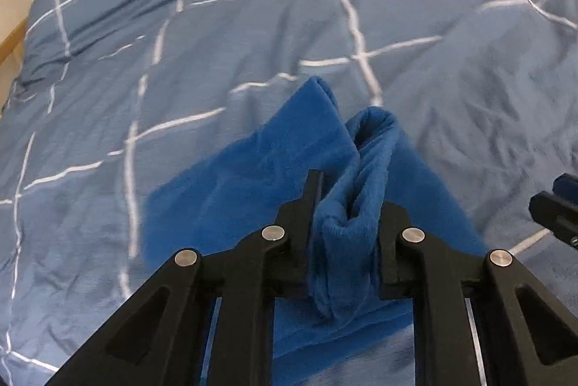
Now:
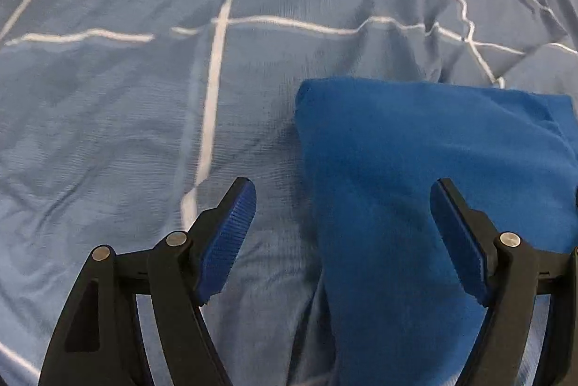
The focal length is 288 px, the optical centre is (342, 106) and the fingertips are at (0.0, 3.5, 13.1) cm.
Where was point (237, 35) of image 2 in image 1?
[140, 150]
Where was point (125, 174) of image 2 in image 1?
[99, 261]
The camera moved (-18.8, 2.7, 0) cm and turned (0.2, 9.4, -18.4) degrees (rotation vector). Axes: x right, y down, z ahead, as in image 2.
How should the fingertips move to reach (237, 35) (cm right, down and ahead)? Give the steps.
Same point in image 1: (140, 150)
Lens distortion: too large to triangulate
Depth by eye: about 23.0 cm
Right of the camera: about -9.0 cm
Down from the camera: about -6.1 cm
From the fingertips = (right, down, depth) - fingertips = (-9.0, -6.1, 23.0) - (0.0, 3.5, 13.1) = (-9.0, -9.6, 9.9) cm
Is that point where the fingertips would close? no
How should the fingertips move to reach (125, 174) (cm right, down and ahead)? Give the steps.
Same point in image 1: (99, 261)
Lens distortion: too large to triangulate
Depth by eye: about 13.8 cm
Right of the camera: about -13.5 cm
Down from the camera: about 4.2 cm
From the fingertips = (right, down, depth) - fingertips = (-13.5, 4.2, 13.8) - (0.0, 3.5, 13.1) = (-13.5, 0.7, 0.7) cm
Is that point where the fingertips would close? no
